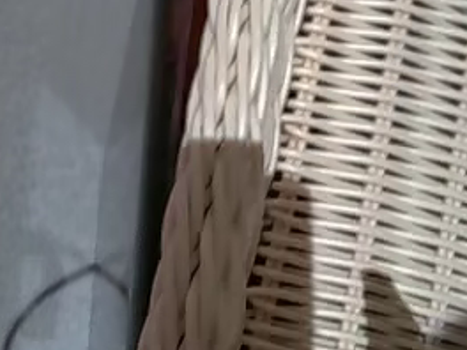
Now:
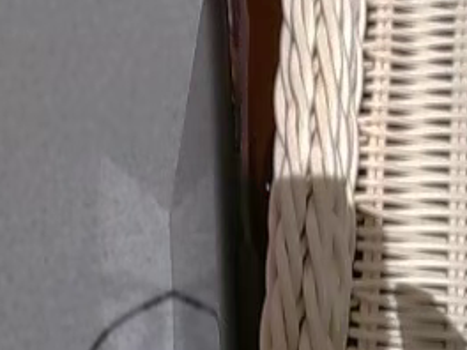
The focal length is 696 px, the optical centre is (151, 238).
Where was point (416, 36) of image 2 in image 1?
out of view
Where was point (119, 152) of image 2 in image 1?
[59, 84]
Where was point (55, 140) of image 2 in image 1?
out of view
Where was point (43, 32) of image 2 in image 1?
out of view
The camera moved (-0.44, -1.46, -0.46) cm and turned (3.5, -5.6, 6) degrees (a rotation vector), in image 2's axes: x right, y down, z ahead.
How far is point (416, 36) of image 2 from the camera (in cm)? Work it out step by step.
In image 1: out of view, so can't triangulate
Depth ≈ 21.0 cm
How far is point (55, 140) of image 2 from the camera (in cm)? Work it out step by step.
In image 1: out of view, so can't triangulate
Depth ≈ 62.5 cm
